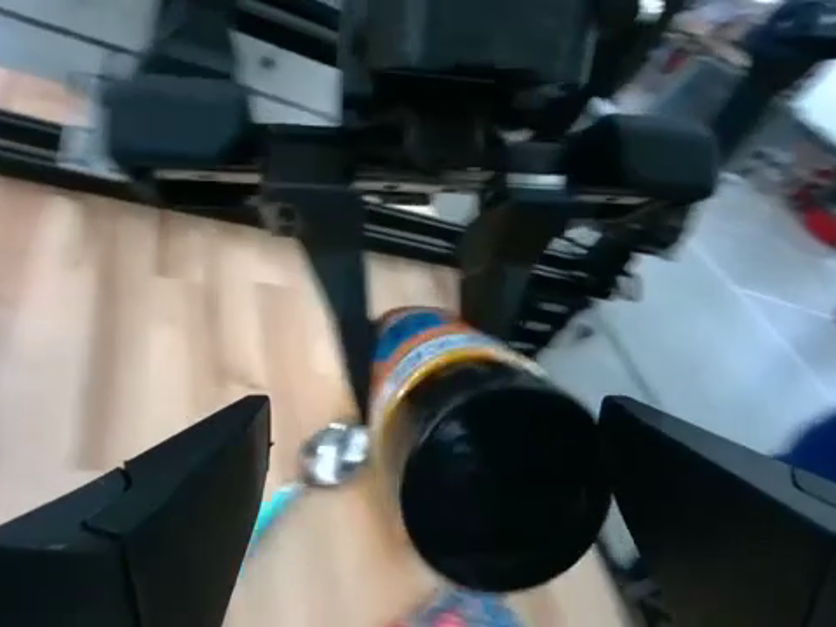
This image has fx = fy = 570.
- In the tool frame, what is the left/right and up/down move toward the black lid located at x=497, y=479?
- Correction is 1.0 cm to the right and 0.8 cm down.
